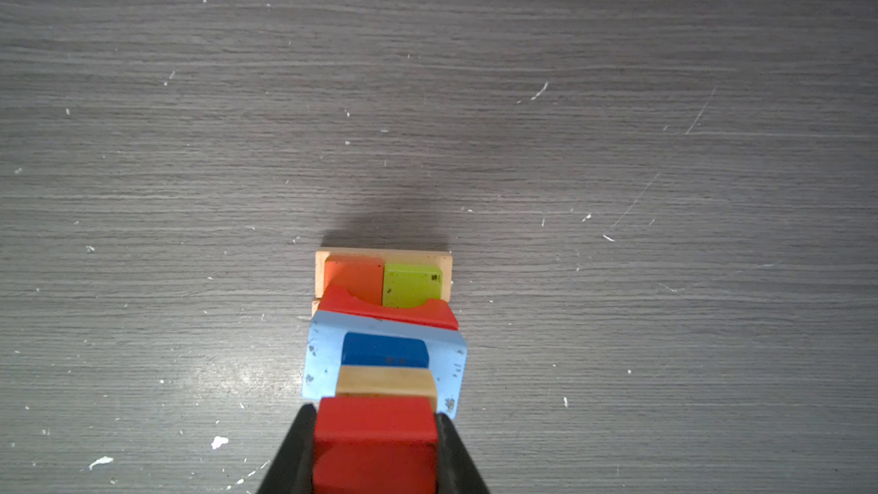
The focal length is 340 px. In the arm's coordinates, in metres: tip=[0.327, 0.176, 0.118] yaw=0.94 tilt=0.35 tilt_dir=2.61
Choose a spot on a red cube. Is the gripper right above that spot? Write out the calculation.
Red cube: pixel (374, 452)
Going straight down, the gripper lands at: (386, 426)
Gap right in the picture ≈ -0.001 m
Gap up in the picture ≈ 0.009 m (measured parallel to the ground, though from here the point appears below the landing spot)
Picture right, in the arm's axes = (cos(yaw), sin(yaw)) = (cos(0.94), sin(0.94)) = (0.590, 0.808)
Picture up, in the arm's axes = (-sin(yaw), cos(yaw)) = (-0.808, 0.590)
Move = gap right × picture right + gap up × picture up = -0.001 × (0.590, 0.808) + 0.009 × (-0.808, 0.590) = (-0.008, 0.005) m
Goal = tip + move = (0.327, 0.176) + (-0.008, 0.005) = (0.319, 0.181) m
Distance to move = √((-0.008)² + 0.005²) = 0.009 m
Lined up (within 0.02 m)? 0.009 < 0.02, so yes
